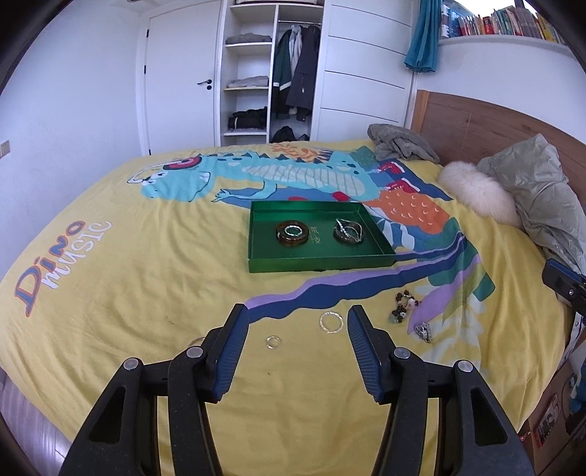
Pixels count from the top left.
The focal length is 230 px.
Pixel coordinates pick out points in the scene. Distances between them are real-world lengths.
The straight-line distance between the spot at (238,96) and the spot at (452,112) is 1754 millimeters.
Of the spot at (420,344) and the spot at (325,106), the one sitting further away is the spot at (325,106).
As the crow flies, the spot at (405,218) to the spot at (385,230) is 99 millimeters.
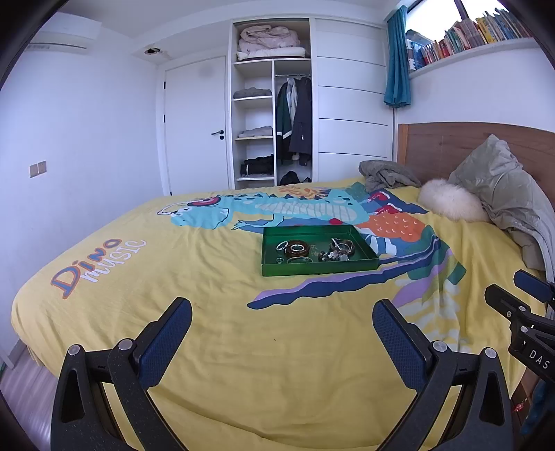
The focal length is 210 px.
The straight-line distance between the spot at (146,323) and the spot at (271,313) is 257 millimeters.
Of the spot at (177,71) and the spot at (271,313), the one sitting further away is the spot at (177,71).
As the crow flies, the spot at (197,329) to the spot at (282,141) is 1736 millimeters.
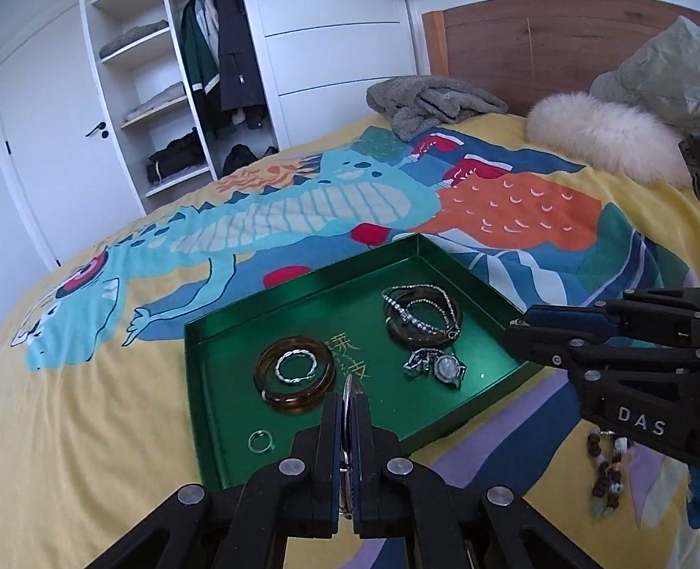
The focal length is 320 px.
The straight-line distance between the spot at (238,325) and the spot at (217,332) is 26 millimeters.
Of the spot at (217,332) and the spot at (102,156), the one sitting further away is the spot at (102,156).
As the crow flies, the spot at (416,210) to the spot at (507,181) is 159 millimeters.
